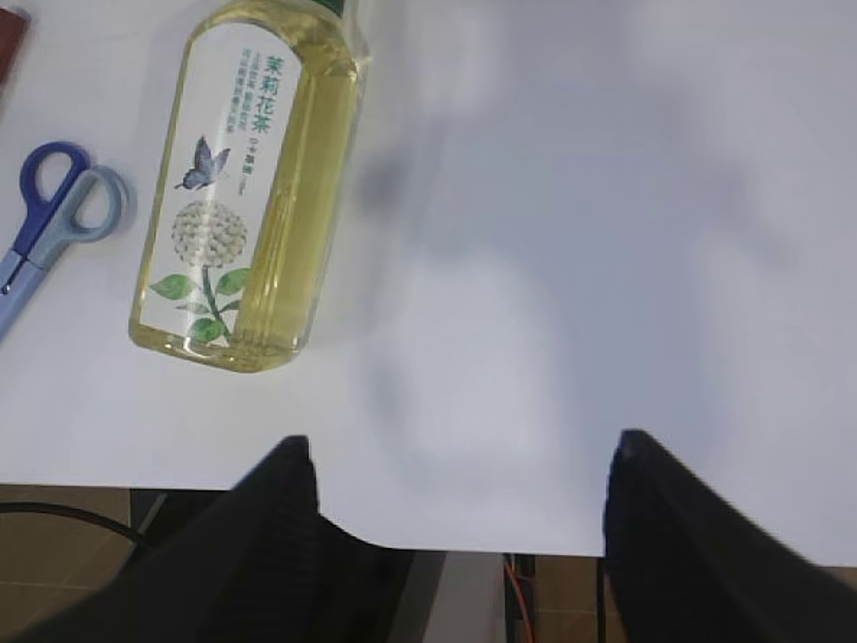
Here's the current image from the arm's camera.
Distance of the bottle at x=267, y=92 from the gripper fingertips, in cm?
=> 18.6
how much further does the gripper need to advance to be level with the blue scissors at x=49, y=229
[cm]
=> 21.7
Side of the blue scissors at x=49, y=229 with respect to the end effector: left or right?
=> left
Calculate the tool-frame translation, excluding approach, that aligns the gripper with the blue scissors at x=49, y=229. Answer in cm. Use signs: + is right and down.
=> -18.3, 3.1
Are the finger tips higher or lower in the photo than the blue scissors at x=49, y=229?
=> lower
